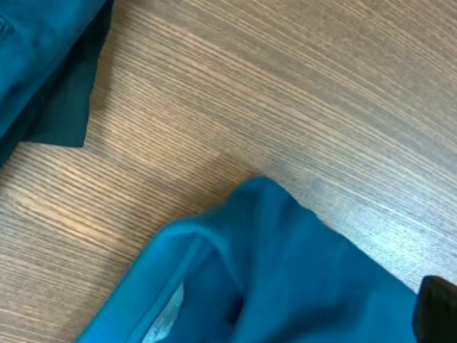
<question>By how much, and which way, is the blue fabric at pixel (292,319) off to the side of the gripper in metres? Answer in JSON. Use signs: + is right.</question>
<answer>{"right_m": 0.054}</answer>
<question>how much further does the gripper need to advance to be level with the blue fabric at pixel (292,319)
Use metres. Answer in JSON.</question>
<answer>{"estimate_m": 0.115}</answer>
